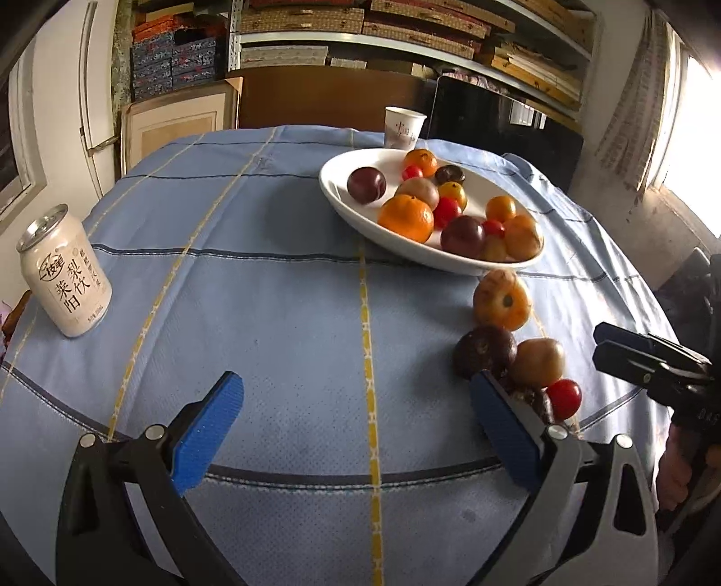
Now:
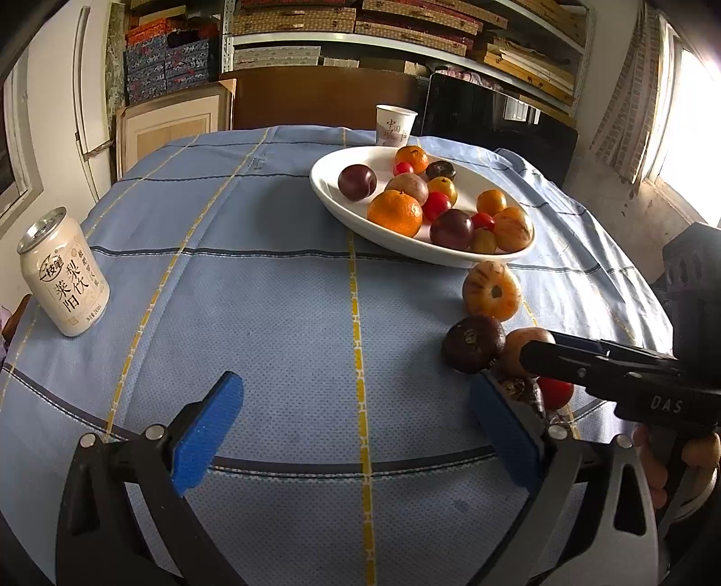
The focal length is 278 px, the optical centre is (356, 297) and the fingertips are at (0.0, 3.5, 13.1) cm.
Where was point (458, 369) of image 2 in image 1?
[469, 380]
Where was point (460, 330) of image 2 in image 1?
[471, 339]
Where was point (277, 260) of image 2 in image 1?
[285, 264]
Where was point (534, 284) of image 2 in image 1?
[542, 292]
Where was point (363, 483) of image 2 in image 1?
[373, 494]
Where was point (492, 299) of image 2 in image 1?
[503, 308]
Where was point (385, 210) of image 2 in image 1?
[397, 215]
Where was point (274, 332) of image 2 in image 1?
[282, 339]
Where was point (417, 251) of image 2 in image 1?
[427, 257]
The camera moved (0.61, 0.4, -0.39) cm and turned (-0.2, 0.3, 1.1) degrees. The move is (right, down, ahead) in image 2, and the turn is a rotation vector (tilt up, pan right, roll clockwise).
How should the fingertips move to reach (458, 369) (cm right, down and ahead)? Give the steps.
Same point in image 1: (469, 380)
Lens distortion: too large to triangulate
Depth ≈ 16.0 cm
Right of the camera ≈ 6.3 cm
Down from the camera ≈ 4.5 cm
From the fingertips = (right, down, depth) − fingertips = (6.3, 4.5, 16.0) − (0.0, 3.5, 13.1) = (6.3, 1.0, 2.9) cm
If I closed now, would that point be between the fingertips? no
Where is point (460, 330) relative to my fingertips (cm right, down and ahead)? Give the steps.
Same point in image 1: (471, 339)
Lens distortion: too large to triangulate
Depth ≈ 16.4 cm
Right of the camera ≈ 6.5 cm
Down from the camera ≈ 2.0 cm
From the fingertips = (right, down, depth) − fingertips = (6.5, 2.0, 16.4) − (0.0, 3.5, 13.1) = (6.5, -1.5, 3.3) cm
If I closed now, would that point be between the fingertips? no
